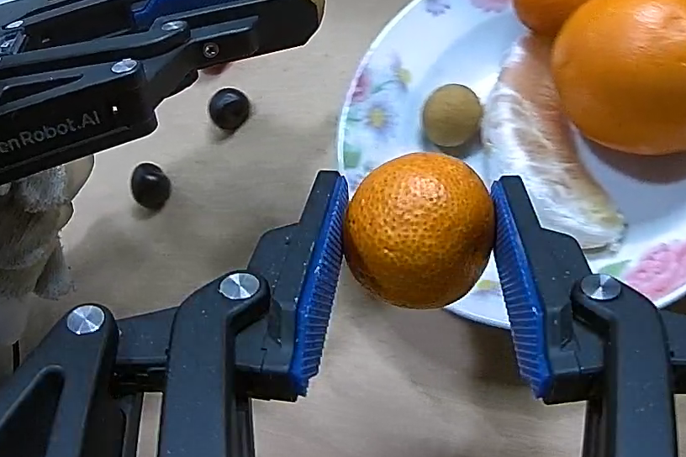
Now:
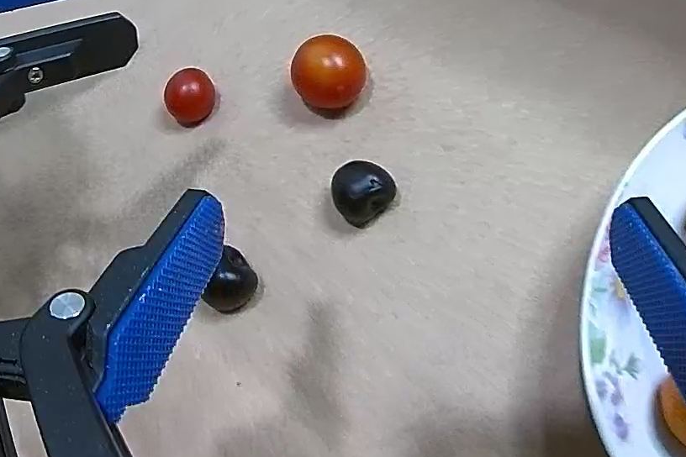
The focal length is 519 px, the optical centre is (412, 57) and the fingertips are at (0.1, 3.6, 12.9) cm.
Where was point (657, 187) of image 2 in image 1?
[408, 51]
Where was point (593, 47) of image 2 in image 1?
out of view
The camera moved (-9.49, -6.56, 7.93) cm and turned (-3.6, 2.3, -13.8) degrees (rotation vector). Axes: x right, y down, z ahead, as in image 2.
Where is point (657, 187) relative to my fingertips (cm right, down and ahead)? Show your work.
Same point in image 1: (408, 51)
Lens distortion: too large to triangulate
Depth ~ 16.2 cm
Right of the camera ~ 8.5 cm
Down from the camera ~ 4.5 cm
From the fingertips = (right, down, depth) - fingertips = (8.5, 4.5, 16.2) - (0.1, 3.6, 12.9) = (8.4, 0.9, 3.3) cm
Would closing now pinch that exact spot? no
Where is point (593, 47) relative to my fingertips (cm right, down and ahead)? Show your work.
Same point in image 1: out of view, so can't triangulate
Depth ~ 22.9 cm
Right of the camera ~ 8.4 cm
Down from the camera ~ -0.5 cm
From the fingertips = (right, down, depth) - fingertips = (8.4, -0.5, 22.9) - (0.1, 3.6, 12.9) = (8.3, -4.1, 10.0) cm
Would closing now pinch that exact spot? no
